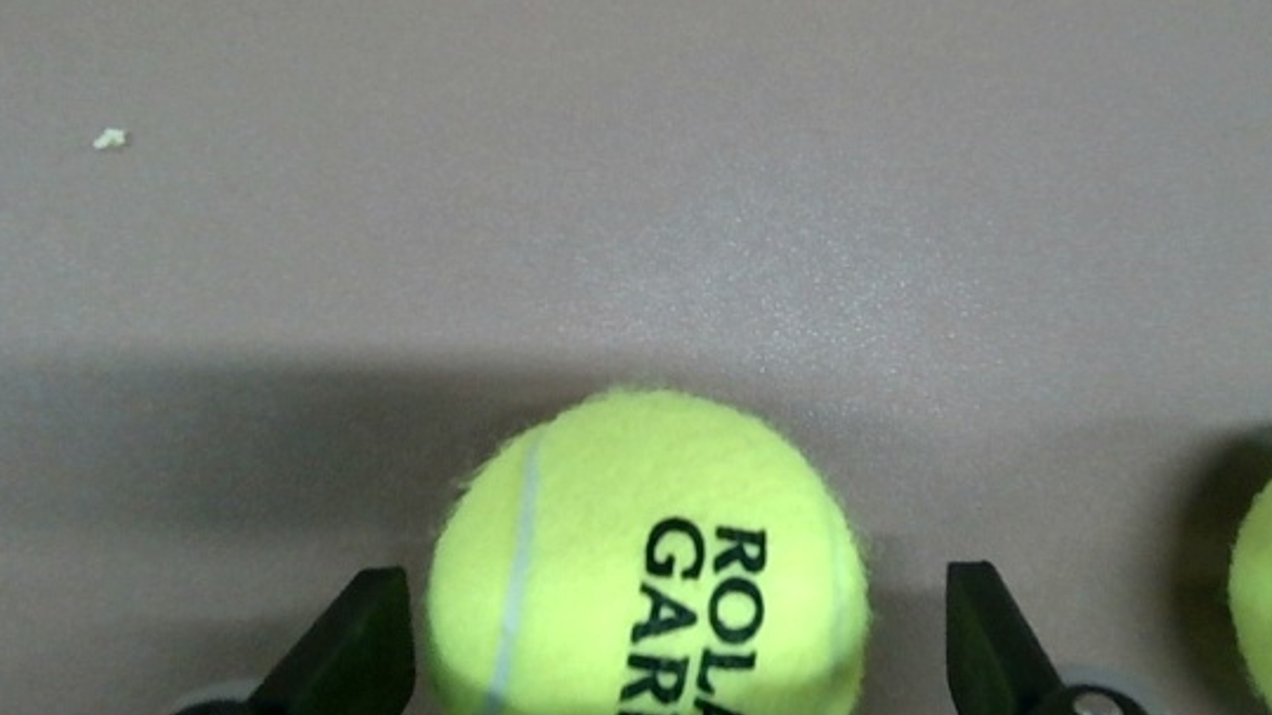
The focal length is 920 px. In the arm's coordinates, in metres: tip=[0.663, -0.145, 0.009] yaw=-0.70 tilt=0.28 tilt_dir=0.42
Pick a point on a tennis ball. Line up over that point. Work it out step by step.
Tennis ball: pixel (650, 588)
Where the gripper would land: (681, 595)
Offset right in the image ≈ -0.008 m
Offset up in the image ≈ 0.011 m
Image right, in the arm's axes = (cos(yaw), sin(yaw)) = (cos(-0.70), sin(-0.70)) = (0.765, -0.644)
Image up, in the arm's axes = (-sin(yaw), cos(yaw)) = (0.644, 0.765)
Move = offset right * image right + offset up * image up = -0.008 * (0.765, -0.644) + 0.011 * (0.644, 0.765) = (0.001, 0.014) m
New position = tip + move = (0.663, -0.145) + (0.001, 0.014) = (0.664, -0.131) m
Length of the move = sqrt(0.001^2 + 0.014^2) = 0.014 m
Lined up before moving (within 0.02 m)? 0.014 < 0.02, so yes
